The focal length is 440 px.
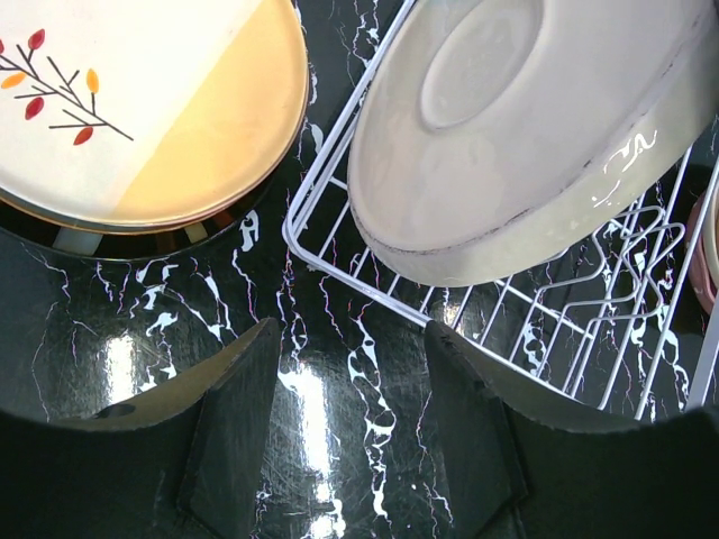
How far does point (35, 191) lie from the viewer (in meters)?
0.232

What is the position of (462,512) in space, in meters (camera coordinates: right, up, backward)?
(0.024, -0.057, -0.104)

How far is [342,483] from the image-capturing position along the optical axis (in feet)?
1.084

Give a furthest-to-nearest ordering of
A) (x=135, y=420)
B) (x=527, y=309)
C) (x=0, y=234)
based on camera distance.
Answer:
1. (x=527, y=309)
2. (x=0, y=234)
3. (x=135, y=420)

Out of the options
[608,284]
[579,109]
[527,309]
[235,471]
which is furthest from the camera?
[608,284]

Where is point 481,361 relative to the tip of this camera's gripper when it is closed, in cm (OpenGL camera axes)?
(3.0, -0.1, 4.6)

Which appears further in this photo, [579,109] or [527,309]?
[527,309]

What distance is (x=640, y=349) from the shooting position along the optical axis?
436 mm

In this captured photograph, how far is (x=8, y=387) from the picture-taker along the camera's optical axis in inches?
10.57

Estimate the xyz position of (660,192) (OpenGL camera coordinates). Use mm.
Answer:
(319, 87, -462)

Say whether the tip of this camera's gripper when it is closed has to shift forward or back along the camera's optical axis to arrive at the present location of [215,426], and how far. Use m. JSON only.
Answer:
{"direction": "back", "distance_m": 0.070}

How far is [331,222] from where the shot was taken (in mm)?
344

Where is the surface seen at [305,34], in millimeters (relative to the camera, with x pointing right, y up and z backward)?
(-45, 193, -350)

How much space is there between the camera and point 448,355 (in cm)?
11.7

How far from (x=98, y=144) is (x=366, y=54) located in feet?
0.738

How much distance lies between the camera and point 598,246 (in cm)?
42.5

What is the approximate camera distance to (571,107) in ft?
0.461

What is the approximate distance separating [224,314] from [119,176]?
0.114m

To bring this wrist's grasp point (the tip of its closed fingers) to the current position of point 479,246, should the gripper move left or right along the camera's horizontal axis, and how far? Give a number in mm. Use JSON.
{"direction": "right", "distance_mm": 44}

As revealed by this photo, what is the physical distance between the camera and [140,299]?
29.6 cm

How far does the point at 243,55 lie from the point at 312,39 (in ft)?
0.332

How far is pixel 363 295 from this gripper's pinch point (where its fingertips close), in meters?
0.198

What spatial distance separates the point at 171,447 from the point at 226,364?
0.039m

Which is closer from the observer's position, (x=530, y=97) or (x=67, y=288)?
(x=530, y=97)

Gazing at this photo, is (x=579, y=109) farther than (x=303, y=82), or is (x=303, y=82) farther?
(x=303, y=82)

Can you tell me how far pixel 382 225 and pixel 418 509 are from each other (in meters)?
0.256

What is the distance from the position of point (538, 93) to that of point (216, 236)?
21.5cm
